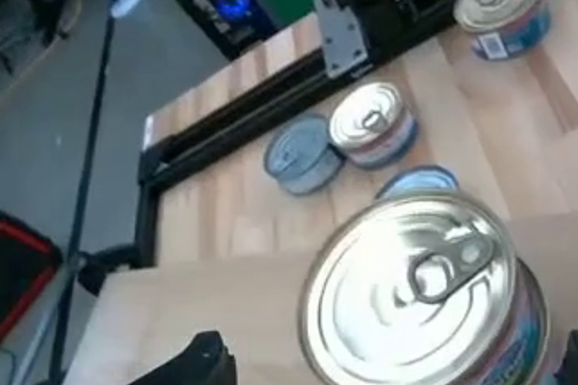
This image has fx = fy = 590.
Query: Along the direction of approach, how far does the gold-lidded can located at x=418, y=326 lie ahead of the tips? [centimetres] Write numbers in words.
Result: Nine centimetres.
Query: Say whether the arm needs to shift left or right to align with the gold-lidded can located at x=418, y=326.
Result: Right.
